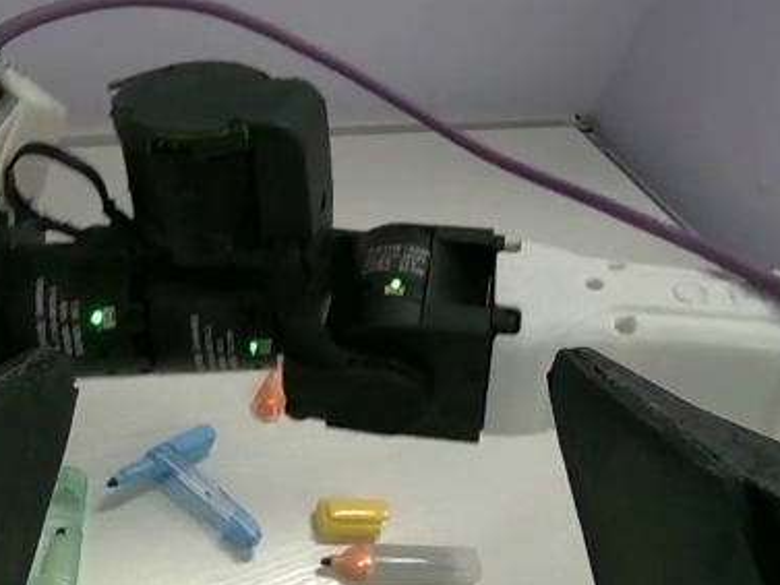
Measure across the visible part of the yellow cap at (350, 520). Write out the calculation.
Physical span ≈ 4.6 cm
Opposite edges: (313, 520), (385, 520)
Apparent span = 385 - 313 = 72 px
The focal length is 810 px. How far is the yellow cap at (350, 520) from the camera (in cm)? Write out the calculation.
Depth = focal length * physical span / apparent span = 810 * 4.6 / 72 = 51.7 cm
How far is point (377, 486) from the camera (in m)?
0.54
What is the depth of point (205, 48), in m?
0.76
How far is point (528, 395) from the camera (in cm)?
28.5
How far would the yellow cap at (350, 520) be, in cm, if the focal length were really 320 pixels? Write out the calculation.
Depth = focal length * physical span / apparent span = 320 * 4.6 / 72 = 20.4 cm
